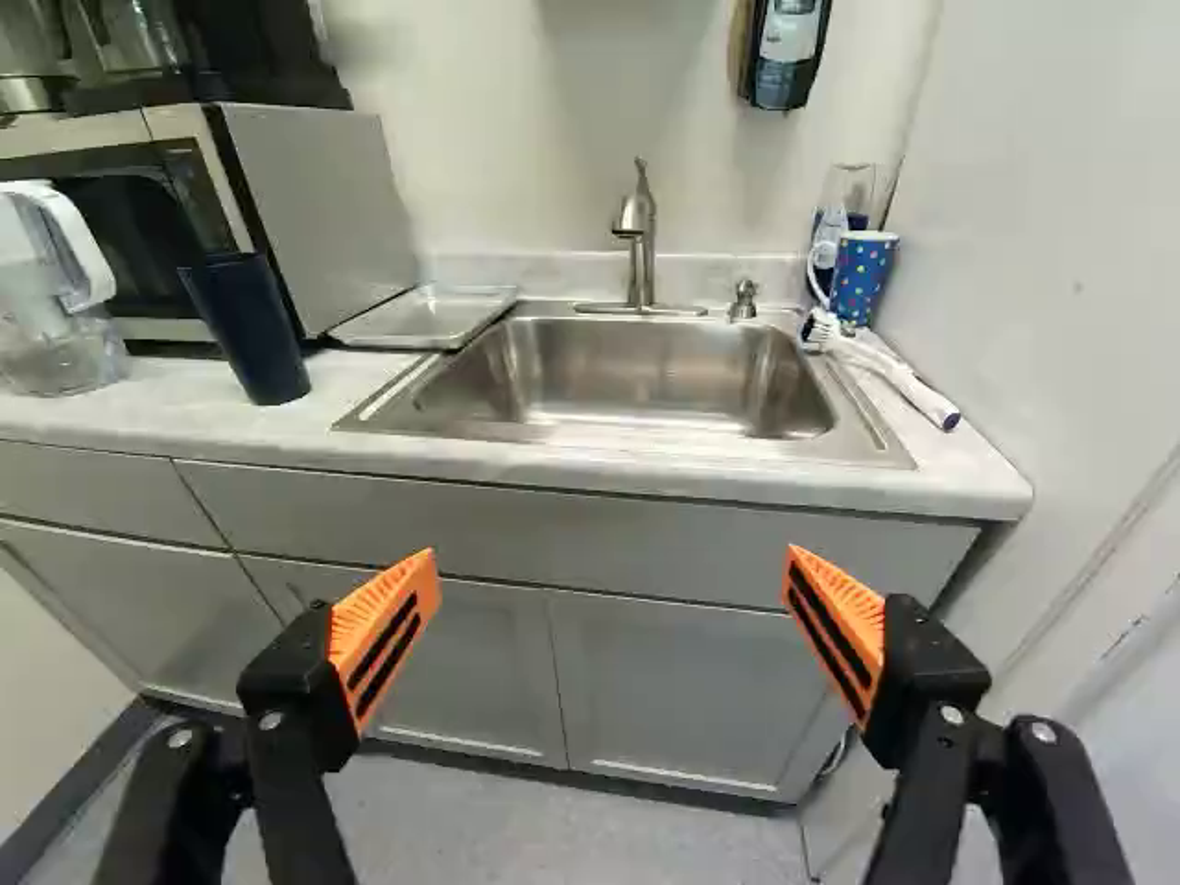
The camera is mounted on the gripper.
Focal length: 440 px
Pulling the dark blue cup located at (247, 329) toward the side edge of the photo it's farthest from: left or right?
Right
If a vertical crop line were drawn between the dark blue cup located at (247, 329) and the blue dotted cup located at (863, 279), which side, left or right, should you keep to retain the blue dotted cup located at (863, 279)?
Right
